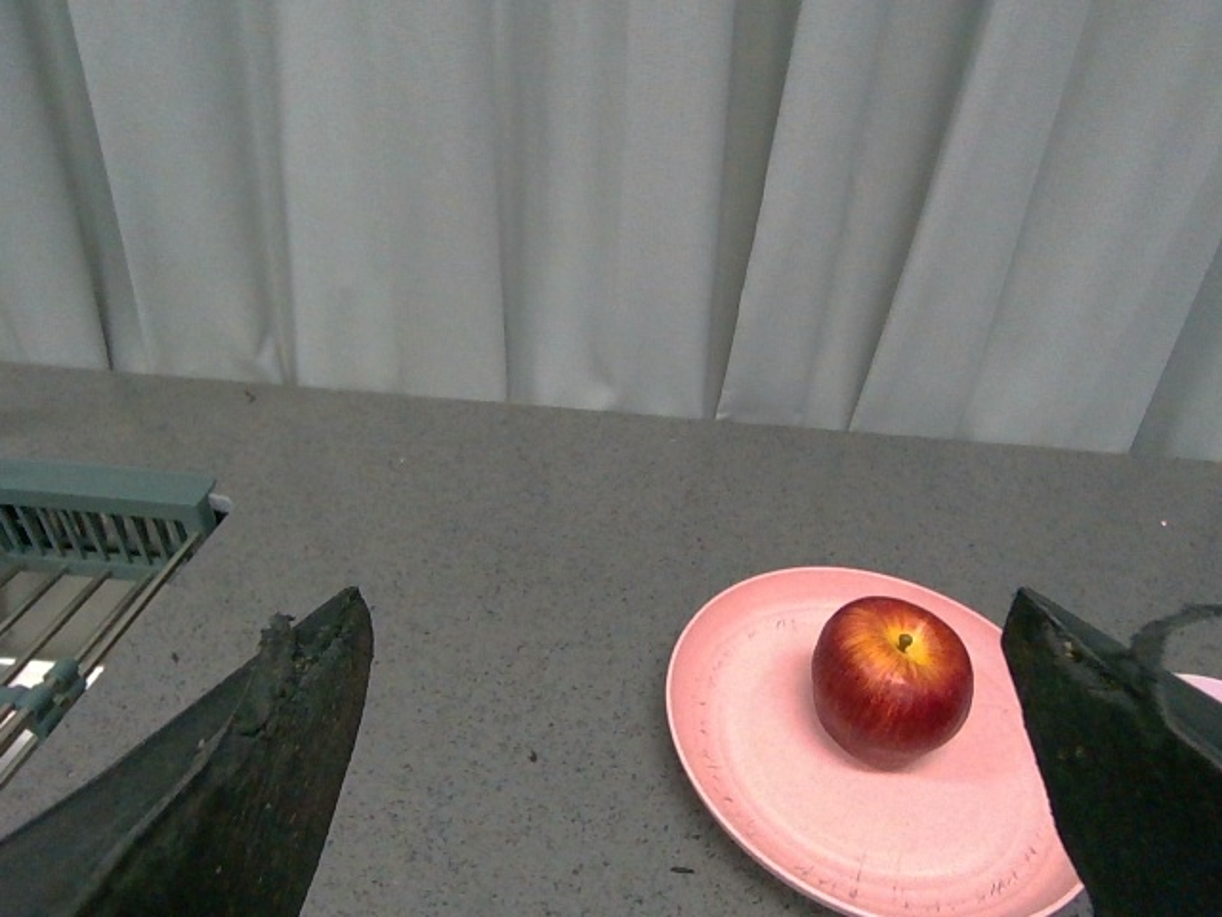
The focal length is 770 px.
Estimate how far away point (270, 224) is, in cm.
68.8
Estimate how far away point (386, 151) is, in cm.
62.5
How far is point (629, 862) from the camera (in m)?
0.36
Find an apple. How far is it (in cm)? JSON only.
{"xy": [892, 679], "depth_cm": 37.2}
